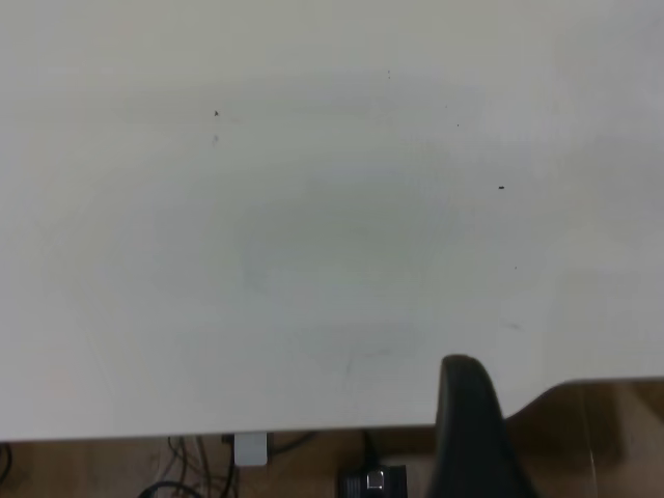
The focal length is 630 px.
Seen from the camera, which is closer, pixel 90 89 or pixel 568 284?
pixel 568 284

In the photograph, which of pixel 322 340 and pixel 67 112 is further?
pixel 67 112

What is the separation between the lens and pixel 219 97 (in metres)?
0.474

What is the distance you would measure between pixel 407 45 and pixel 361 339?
227 mm

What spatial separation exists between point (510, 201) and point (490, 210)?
0.051 ft

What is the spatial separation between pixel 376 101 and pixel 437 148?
5.9 centimetres

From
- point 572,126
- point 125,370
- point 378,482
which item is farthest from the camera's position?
point 378,482

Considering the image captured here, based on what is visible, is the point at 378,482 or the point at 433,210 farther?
the point at 378,482

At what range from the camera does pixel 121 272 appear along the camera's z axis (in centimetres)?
43.5

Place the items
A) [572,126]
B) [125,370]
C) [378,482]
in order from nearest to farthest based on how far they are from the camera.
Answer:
[125,370] → [572,126] → [378,482]

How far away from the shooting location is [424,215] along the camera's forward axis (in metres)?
0.439

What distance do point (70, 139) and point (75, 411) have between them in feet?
0.642

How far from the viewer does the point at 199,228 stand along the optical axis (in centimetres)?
44.3

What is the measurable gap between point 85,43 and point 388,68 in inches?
9.17

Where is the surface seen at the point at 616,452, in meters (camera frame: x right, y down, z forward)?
(0.489, 0.346, 1.130)

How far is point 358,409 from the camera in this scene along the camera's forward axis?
401mm

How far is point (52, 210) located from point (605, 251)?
0.381m

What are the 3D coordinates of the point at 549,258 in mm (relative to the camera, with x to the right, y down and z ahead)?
(140, 2, 426)

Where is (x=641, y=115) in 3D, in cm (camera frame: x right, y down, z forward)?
(21.4, -10.0, 45.4)

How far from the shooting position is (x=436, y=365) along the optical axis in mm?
407

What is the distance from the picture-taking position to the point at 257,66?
0.480 metres

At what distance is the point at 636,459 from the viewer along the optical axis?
1.128 m

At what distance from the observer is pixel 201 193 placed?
45.1cm
